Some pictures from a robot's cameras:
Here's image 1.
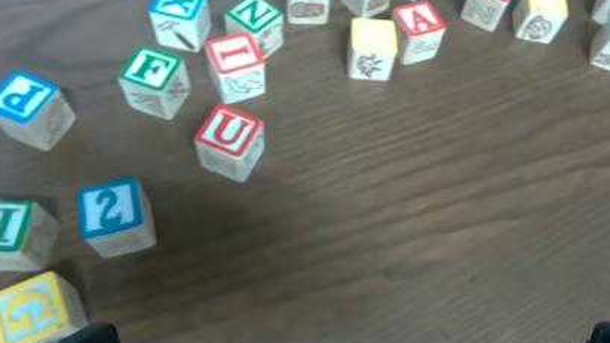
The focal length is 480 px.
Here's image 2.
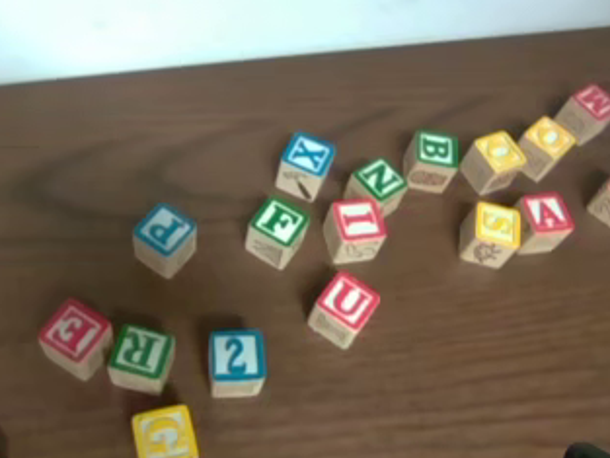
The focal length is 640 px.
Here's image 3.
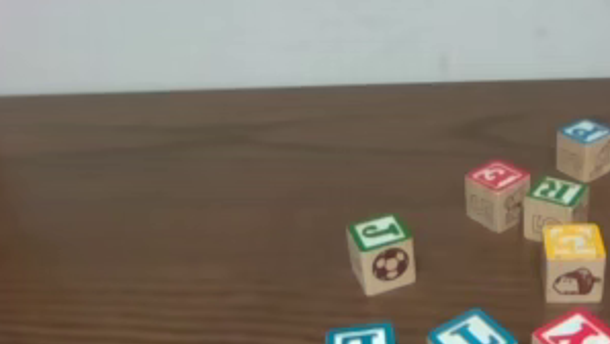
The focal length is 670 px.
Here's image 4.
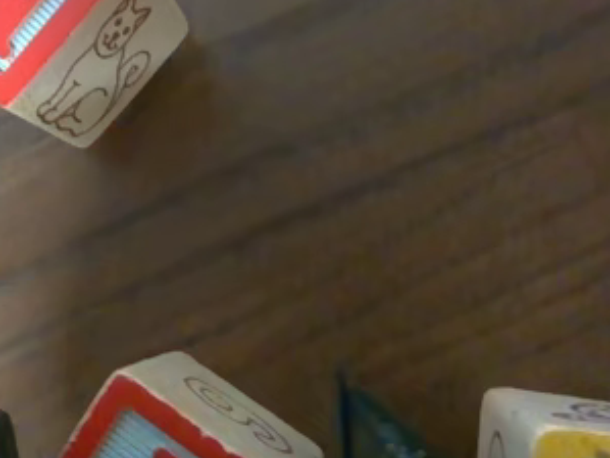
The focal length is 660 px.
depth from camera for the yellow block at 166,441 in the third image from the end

Roughly 0.320 m

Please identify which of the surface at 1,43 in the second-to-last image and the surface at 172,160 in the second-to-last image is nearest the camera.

The surface at 172,160 in the second-to-last image

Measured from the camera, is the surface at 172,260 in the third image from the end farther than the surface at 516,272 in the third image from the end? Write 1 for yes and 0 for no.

0

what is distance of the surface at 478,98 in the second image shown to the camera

Roughly 0.536 m

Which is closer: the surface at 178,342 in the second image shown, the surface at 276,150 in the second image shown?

The surface at 178,342 in the second image shown

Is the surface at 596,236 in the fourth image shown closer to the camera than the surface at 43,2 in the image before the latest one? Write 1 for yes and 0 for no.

1

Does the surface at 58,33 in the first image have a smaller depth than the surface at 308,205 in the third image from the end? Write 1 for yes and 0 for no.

1

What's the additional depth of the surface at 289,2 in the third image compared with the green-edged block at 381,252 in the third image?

Roughly 0.260 m

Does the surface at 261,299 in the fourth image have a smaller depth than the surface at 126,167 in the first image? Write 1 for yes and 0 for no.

1

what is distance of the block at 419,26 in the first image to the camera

Roughly 0.337 m

